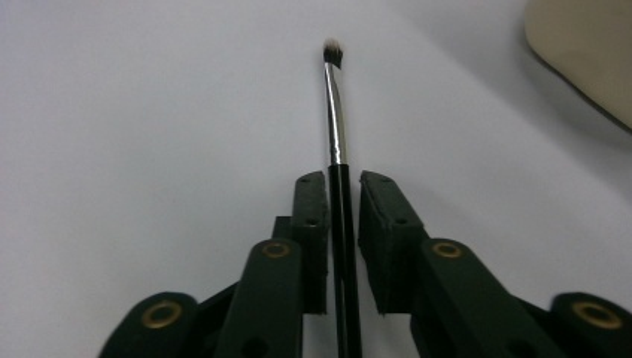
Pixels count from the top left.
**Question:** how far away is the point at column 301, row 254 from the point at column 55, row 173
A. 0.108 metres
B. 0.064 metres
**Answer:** A

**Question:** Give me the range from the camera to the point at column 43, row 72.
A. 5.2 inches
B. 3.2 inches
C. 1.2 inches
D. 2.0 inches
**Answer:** A

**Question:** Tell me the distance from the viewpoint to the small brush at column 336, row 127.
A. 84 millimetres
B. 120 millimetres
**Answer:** B

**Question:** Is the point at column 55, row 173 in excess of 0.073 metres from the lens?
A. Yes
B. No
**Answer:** A

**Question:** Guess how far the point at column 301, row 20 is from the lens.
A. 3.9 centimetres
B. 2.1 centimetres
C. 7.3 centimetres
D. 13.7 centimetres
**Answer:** D

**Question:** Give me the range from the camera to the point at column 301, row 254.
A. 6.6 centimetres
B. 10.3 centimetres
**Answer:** A

